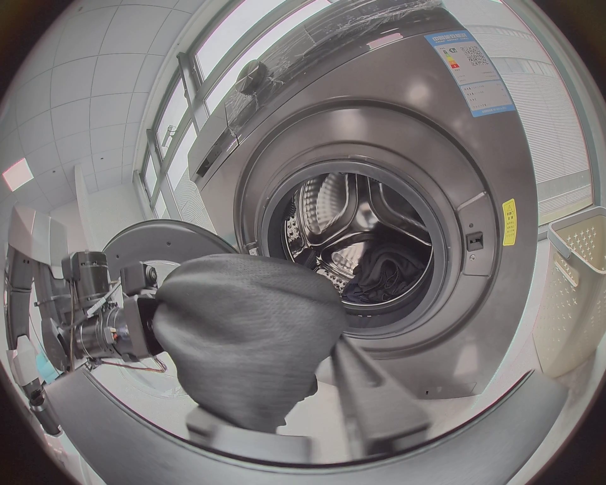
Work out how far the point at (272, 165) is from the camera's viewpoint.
About 24.4 centimeters.

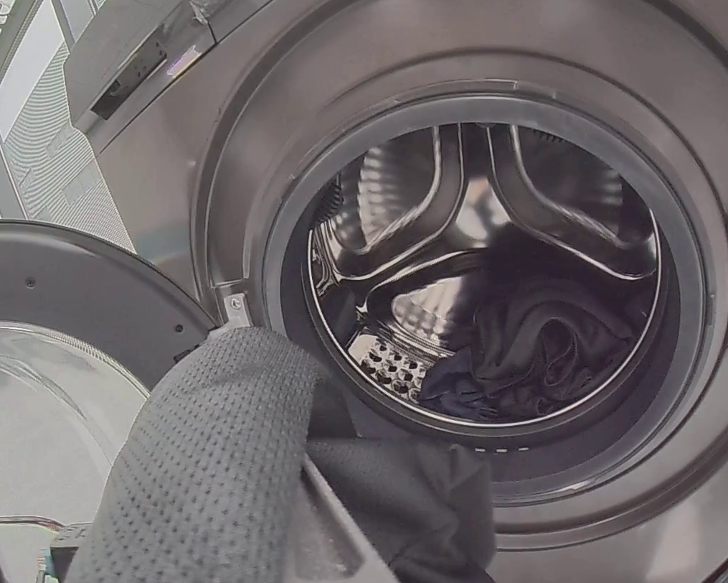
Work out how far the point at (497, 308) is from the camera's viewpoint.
About 39.0 centimeters.

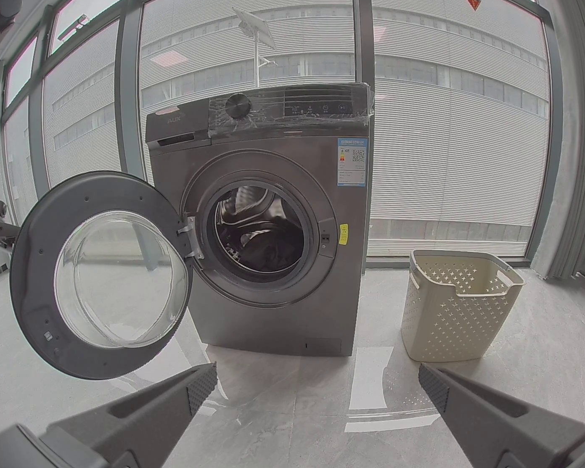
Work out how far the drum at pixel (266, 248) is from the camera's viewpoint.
About 66.0 centimeters.

